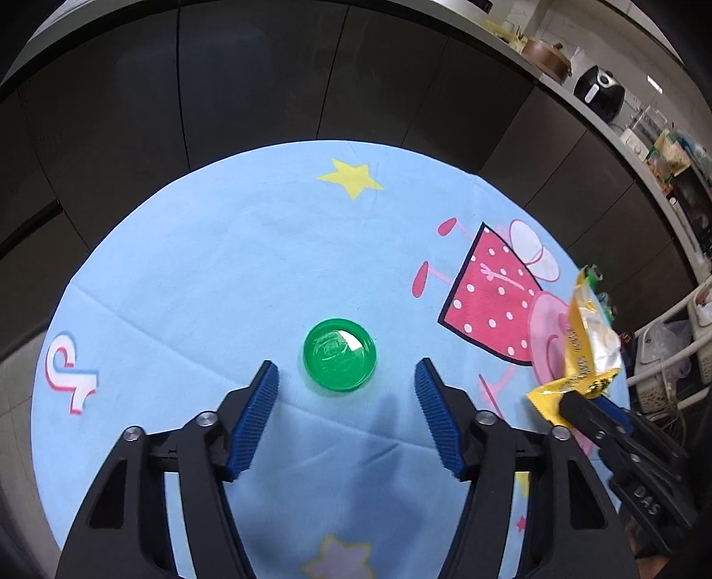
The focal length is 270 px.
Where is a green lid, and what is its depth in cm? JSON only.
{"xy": [339, 350], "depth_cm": 13.7}
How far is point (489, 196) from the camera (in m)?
0.257
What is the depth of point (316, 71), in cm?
45.1
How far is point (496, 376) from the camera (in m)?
0.157
